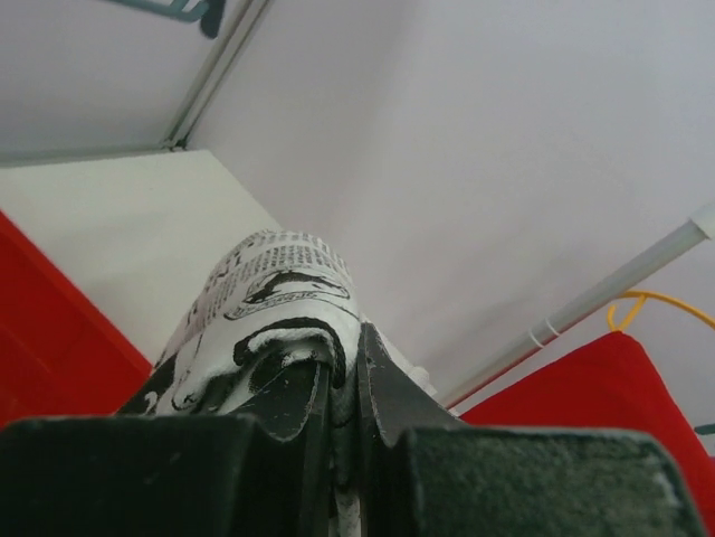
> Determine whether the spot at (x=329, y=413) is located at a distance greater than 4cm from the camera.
Yes.
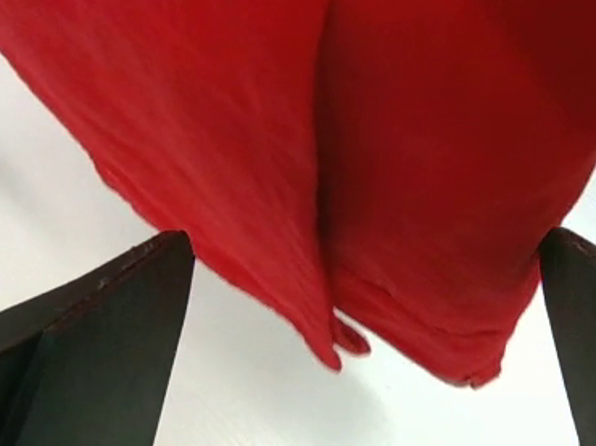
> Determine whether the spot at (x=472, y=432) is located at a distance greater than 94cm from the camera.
No.
